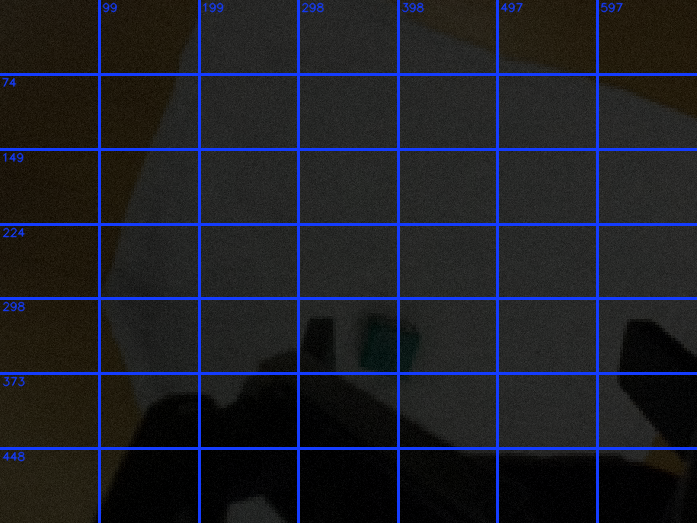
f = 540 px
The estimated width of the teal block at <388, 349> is 0.04 metres.
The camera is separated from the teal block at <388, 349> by 0.36 metres.
